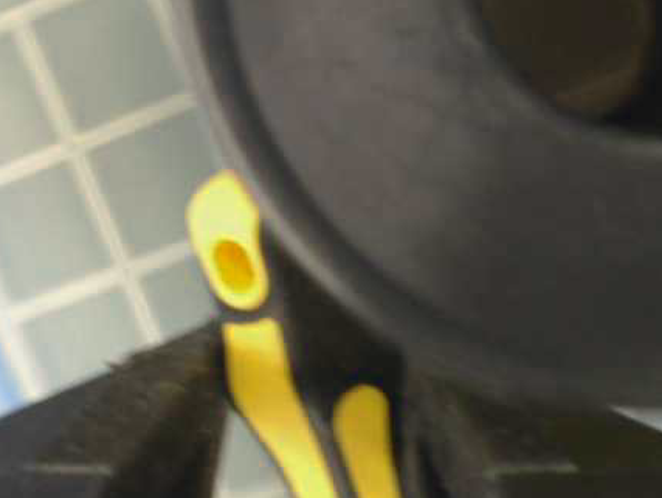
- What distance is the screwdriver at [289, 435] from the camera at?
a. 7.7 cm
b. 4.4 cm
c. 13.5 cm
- c
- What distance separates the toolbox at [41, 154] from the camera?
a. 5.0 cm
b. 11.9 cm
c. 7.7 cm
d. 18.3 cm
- d
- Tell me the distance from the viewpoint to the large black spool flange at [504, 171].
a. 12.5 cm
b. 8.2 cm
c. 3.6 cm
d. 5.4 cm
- b
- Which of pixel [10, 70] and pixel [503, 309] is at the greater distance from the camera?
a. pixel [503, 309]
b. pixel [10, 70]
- b
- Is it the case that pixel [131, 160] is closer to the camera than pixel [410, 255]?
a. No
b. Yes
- a
